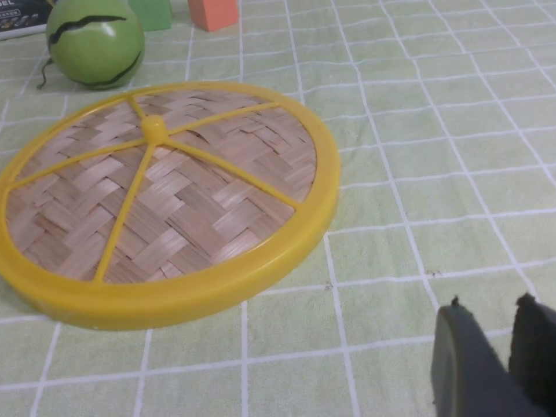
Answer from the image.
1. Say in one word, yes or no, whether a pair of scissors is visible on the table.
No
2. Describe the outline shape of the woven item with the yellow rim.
The woven item has a round outline.
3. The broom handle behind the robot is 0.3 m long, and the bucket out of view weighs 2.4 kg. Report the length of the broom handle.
The broom handle is 0.3 m long.
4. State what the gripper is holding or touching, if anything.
The gripper does not appear to be holding anything.
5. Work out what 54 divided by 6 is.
It is 9
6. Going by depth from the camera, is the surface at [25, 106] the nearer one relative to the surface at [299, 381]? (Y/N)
N.
